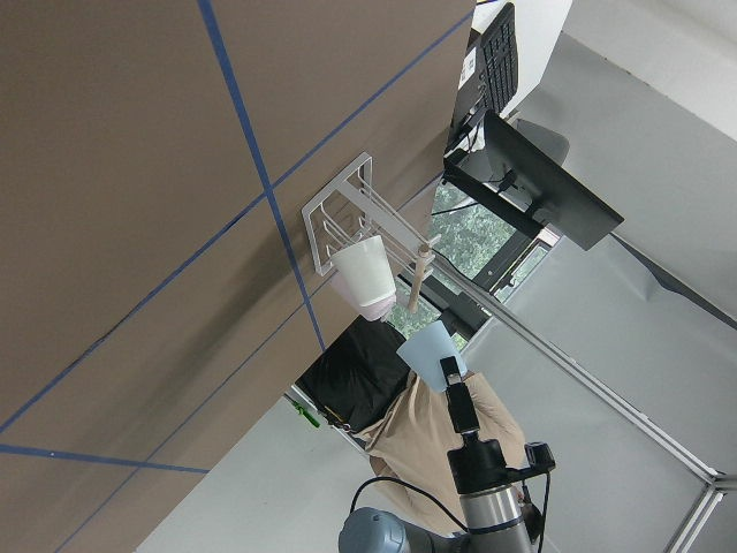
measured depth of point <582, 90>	92.6 inches
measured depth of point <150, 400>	30.1 inches
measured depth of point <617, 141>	95.5 inches
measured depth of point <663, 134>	87.4 inches
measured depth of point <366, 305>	29.1 inches
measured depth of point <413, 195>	43.2 inches
